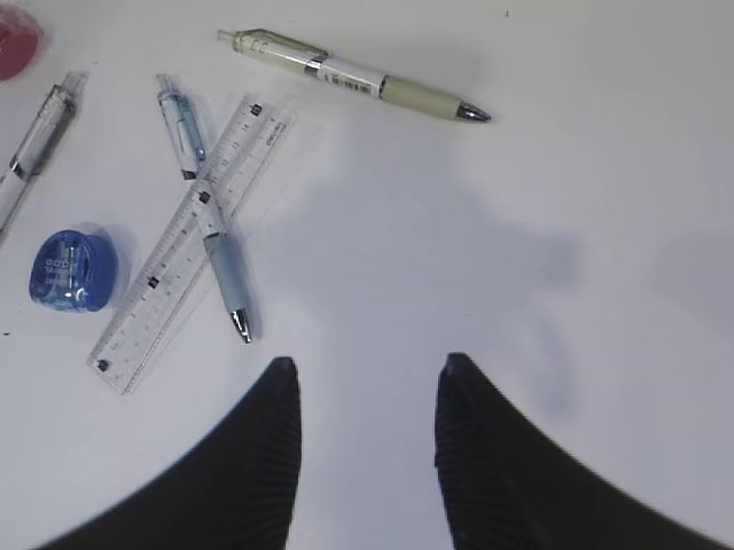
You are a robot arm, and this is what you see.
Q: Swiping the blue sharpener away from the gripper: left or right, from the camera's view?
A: left
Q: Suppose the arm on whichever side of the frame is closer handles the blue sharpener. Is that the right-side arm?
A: no
